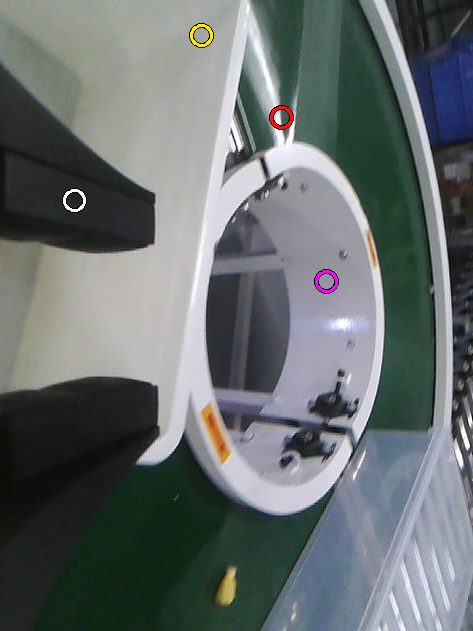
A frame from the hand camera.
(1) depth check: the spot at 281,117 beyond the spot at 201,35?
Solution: Yes
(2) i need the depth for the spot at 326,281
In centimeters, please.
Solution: Approx. 111.6 cm
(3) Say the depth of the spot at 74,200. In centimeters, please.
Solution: Approx. 8.8 cm
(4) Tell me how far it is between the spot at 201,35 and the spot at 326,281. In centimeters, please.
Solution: Approx. 73.7 cm
